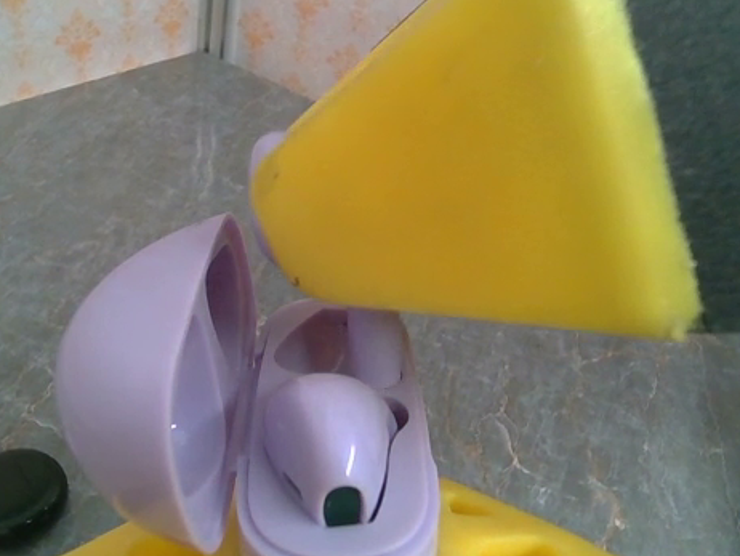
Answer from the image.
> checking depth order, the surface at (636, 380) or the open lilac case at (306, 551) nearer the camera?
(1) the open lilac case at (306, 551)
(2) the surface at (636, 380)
1
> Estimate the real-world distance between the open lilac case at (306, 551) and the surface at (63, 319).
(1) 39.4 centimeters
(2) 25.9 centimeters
1
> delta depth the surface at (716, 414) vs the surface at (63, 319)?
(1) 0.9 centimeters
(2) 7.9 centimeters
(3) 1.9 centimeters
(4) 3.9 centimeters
2
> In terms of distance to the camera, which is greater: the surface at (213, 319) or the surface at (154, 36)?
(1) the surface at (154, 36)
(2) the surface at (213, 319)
1
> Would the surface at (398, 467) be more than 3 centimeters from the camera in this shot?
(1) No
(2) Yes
2
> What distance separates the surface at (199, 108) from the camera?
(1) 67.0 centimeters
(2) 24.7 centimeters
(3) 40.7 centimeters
1
